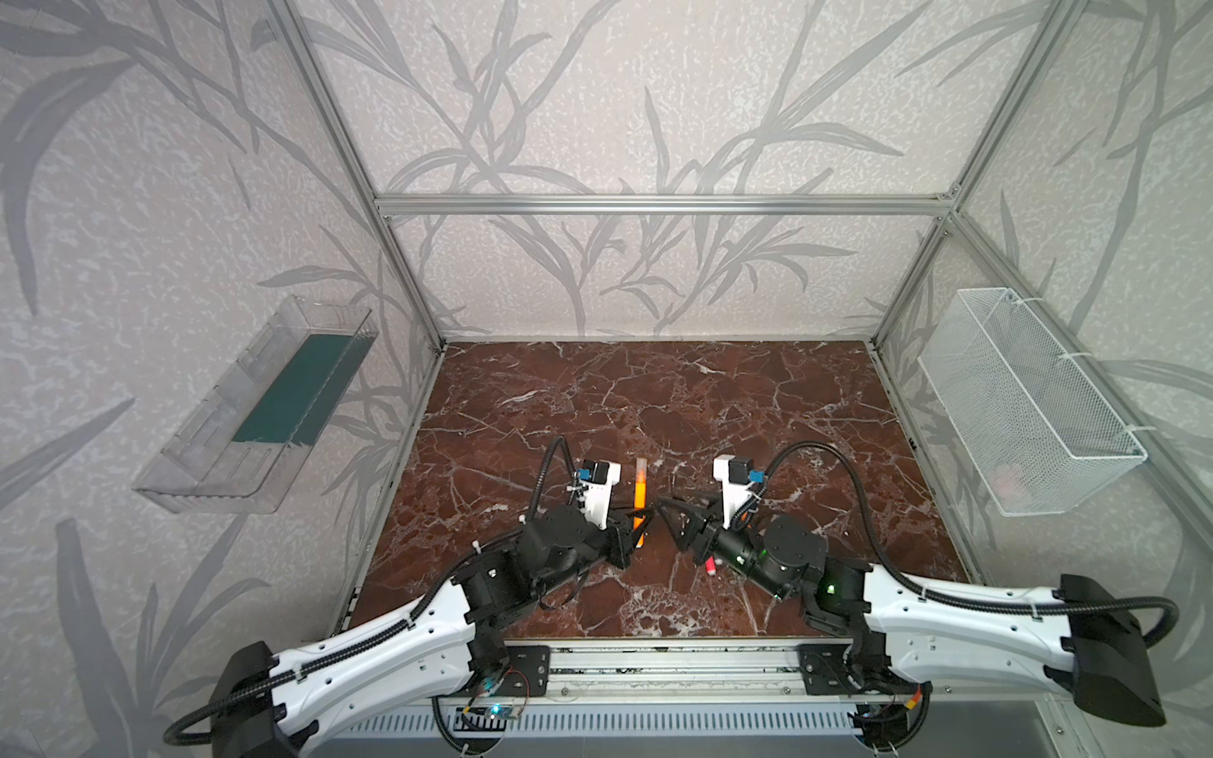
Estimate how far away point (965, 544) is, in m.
0.937
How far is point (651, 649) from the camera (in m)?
0.785
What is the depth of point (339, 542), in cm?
88.3
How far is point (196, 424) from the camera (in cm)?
60.0
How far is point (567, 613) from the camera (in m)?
0.814
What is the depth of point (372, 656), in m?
0.463
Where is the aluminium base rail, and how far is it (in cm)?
(761, 671), 76.6 cm
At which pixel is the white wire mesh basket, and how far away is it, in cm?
(1030, 446), 78.5 cm
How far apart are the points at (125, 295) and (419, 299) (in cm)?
62.9
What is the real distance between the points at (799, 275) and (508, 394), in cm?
76.6
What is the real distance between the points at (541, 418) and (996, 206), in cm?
102.1
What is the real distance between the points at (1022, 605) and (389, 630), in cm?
64.2
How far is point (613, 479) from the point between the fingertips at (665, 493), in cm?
8.6
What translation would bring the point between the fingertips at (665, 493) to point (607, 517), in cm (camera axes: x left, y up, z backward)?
8.3, -2.1, 4.8
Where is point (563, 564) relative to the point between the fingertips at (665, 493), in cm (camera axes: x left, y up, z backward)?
13.0, -5.6, 12.3
